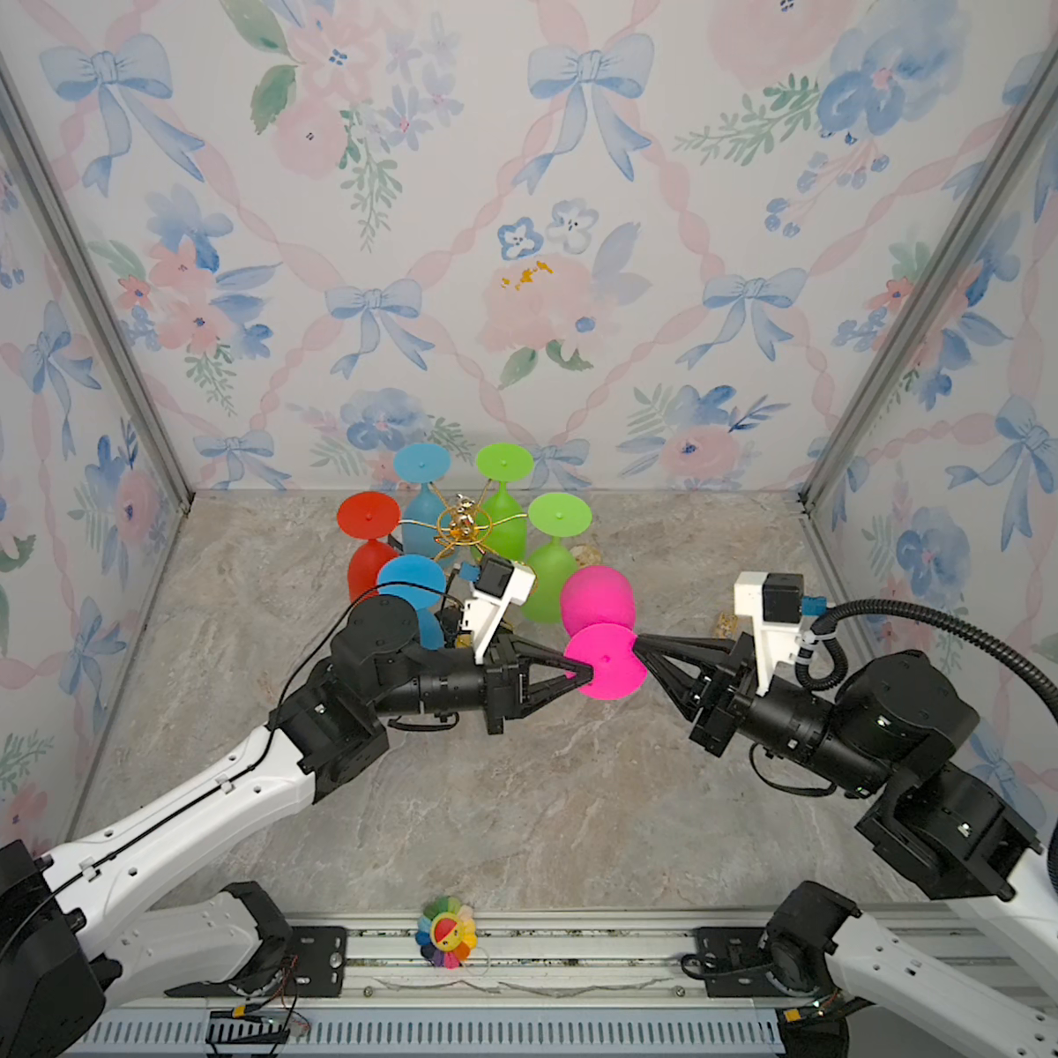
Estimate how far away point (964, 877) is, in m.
0.444
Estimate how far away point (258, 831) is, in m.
0.491
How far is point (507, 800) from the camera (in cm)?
88.1
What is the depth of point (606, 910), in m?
0.806
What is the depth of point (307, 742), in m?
0.526
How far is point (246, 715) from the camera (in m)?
0.954
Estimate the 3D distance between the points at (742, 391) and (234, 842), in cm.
102.2
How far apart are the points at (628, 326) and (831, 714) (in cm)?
70.7
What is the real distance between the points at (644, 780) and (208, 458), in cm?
91.7
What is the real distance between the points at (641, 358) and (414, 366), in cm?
36.4
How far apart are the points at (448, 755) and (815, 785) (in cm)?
50.1
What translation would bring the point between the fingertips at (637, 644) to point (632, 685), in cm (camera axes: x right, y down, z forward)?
0.0, 3.9, 1.3
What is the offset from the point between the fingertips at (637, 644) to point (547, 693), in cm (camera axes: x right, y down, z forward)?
-7.8, 4.7, 1.5
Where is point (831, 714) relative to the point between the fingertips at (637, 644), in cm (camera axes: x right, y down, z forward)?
12.2, 4.2, -9.2
